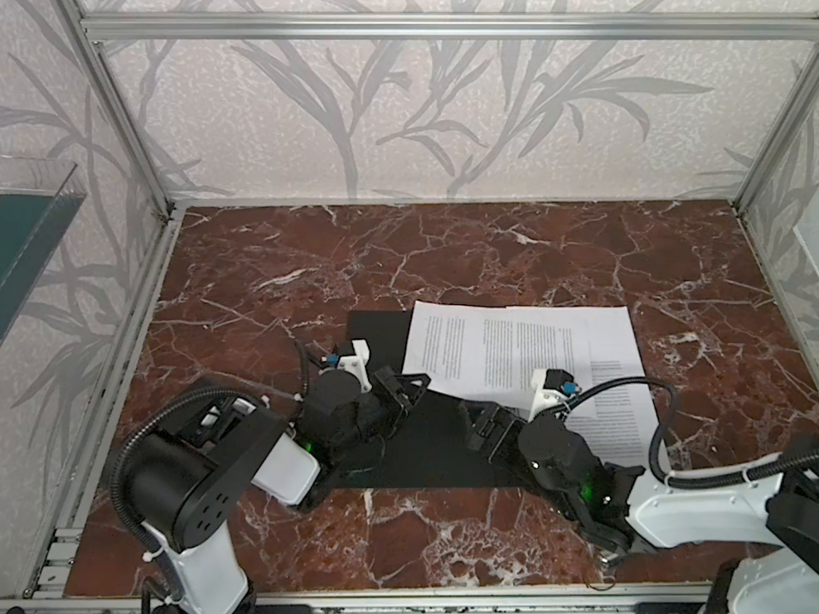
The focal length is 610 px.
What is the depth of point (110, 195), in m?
1.094
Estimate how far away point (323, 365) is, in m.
0.874
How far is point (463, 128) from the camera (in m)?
1.149
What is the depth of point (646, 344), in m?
1.034
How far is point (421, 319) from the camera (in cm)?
105.3
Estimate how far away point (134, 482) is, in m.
0.486
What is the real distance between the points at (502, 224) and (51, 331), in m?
0.792
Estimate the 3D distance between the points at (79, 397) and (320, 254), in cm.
46.4
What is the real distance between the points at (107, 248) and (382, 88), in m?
0.567
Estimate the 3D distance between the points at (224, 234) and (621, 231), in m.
0.777
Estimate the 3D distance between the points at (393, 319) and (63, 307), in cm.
52.2
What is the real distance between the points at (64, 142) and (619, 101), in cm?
93.8
